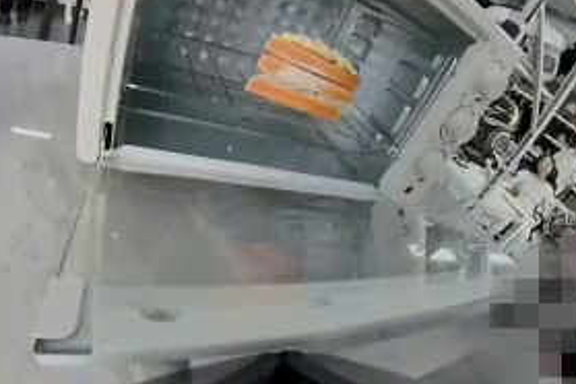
<question>the food @ x=304, y=75, width
Roughly is fine. Say it as you would aloud.</question>
<answer>Seven centimetres.</answer>
